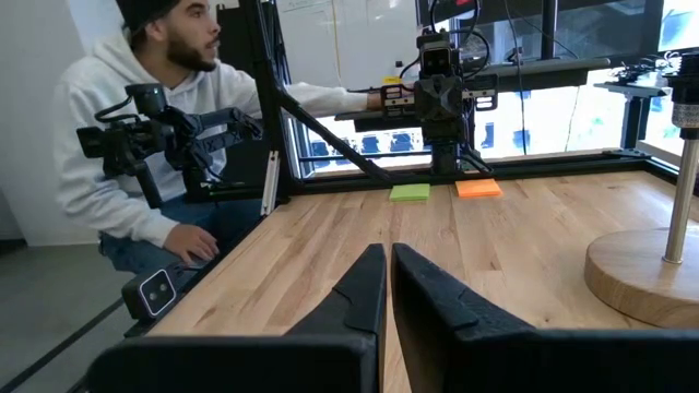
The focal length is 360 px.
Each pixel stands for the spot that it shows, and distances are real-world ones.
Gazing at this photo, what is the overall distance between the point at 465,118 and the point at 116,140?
2.066ft

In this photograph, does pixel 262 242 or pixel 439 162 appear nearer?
pixel 262 242

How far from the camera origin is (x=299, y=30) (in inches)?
111.26

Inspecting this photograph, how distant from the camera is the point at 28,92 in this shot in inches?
85.57

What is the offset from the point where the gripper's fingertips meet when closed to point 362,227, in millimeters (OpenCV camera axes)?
(2, 31, 486)

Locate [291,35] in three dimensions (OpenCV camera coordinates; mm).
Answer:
(-509, -1309, 2855)

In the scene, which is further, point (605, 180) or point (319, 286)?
point (605, 180)

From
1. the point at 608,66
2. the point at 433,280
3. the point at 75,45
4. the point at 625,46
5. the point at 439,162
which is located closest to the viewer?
the point at 433,280

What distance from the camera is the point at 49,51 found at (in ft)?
6.821

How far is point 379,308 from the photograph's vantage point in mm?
67

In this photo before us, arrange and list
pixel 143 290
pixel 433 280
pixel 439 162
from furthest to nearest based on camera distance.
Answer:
pixel 439 162
pixel 143 290
pixel 433 280

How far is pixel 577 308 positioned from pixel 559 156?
20.09 inches

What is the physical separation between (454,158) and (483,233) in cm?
25.8

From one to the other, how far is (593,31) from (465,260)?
3234 mm

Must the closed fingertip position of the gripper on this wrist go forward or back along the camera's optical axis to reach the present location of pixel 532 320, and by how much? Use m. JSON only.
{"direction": "forward", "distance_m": 0.231}

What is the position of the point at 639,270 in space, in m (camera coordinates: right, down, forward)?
(0.273, 0.069, 0.338)

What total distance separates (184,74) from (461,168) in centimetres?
63.6

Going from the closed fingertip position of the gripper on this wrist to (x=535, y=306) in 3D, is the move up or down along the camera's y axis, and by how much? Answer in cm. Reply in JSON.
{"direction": "down", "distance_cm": 9.1}

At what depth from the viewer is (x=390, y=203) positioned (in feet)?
2.239

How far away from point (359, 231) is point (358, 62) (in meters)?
2.532

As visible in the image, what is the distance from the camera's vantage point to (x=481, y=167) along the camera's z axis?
0.741 m

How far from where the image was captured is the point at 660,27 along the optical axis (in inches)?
105.06

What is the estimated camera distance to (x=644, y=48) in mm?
2740

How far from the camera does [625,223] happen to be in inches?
19.31

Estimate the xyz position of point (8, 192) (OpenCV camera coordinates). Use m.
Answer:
(-2.410, -0.036, 2.454)

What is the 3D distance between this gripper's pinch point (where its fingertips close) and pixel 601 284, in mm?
340

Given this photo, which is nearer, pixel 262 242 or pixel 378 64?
pixel 262 242
